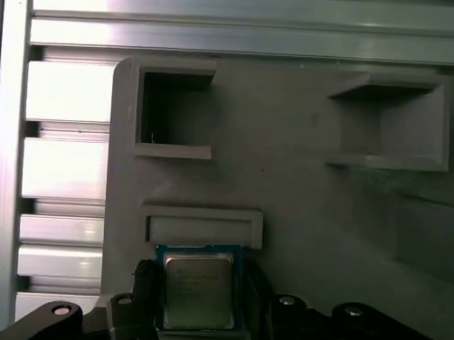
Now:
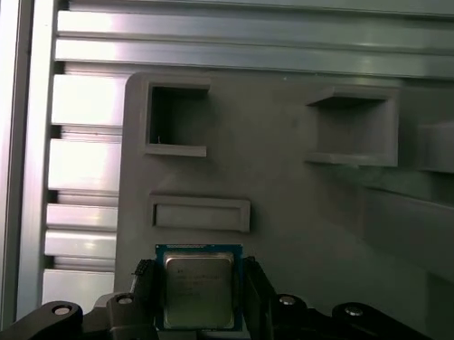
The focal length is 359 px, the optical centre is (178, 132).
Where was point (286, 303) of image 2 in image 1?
on the gripper
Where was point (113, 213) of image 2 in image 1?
[99, 226]
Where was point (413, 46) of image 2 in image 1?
[453, 29]
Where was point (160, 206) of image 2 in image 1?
[154, 218]
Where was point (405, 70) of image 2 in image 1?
[444, 57]
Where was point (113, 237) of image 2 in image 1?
[99, 254]
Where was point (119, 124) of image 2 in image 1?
[107, 120]
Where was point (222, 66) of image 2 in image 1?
[228, 51]
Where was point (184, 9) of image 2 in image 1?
out of view
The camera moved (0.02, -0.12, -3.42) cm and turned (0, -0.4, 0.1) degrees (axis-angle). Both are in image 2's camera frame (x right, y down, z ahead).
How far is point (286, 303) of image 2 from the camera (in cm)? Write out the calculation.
Match in image 1: it moves with the camera, so can't triangulate
Depth ~ 11.0 cm
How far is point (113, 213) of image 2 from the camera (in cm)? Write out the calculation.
Match in image 1: (99, 226)
Lens distortion: small
Without the rotation = (99, 226) rotated by (0, 0.4, -0.1) degrees = (102, 226)
Shift in y = 226 - 213 = 13 px
Pixels from centre = 226 - 132 = 94 px
Depth = (focal length * move down - pixels from centre * move ahead) / shift = (359 * (-0.12) - 94 * (-3.42)) / 13 = (-43.08 - (-321.48)) / 13 = 278.4 / 13 = 21.4 cm
